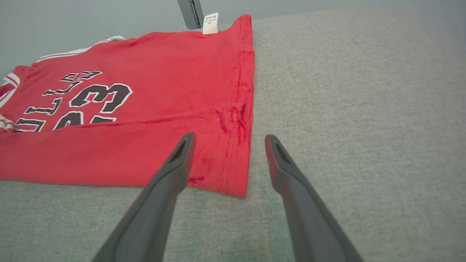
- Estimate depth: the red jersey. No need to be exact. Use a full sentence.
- The photo places the red jersey at a depth of 0.18 metres.
